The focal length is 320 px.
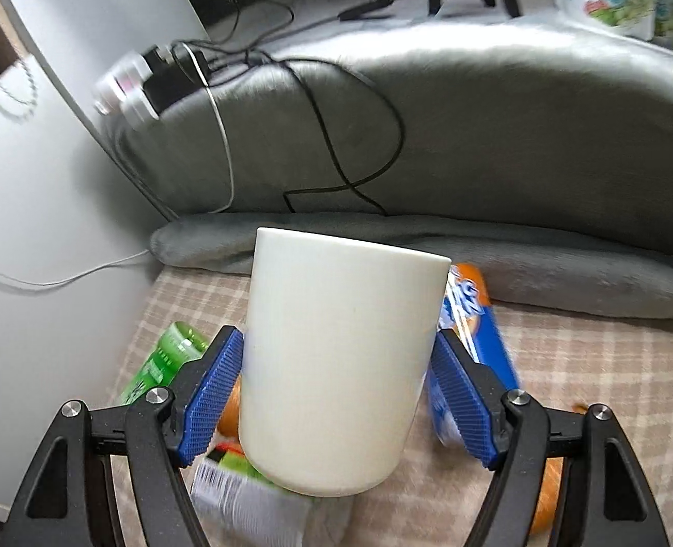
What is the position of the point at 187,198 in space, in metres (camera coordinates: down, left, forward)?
(-0.097, 0.198, 0.382)

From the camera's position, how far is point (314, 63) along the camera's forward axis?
18.4 centimetres

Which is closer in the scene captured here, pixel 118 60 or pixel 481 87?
pixel 481 87

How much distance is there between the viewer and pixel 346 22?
26.0cm

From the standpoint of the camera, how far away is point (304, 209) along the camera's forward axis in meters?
0.32

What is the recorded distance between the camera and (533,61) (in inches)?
4.89

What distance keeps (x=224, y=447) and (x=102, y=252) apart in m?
0.36

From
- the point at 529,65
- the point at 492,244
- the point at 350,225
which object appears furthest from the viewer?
the point at 350,225

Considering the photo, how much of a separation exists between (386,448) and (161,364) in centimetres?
24.7

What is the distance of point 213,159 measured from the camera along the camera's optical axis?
0.964 ft

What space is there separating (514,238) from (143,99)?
0.37 metres

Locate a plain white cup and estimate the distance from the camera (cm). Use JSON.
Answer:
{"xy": [337, 362], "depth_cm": 8.8}

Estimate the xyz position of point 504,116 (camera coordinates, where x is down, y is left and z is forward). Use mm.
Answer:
(-94, -104, 158)

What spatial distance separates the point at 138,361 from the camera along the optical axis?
0.35 m

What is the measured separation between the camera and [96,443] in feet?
0.19

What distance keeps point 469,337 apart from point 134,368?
1.308 ft

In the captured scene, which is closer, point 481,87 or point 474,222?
point 481,87

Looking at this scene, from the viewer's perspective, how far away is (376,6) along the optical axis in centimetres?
23.1
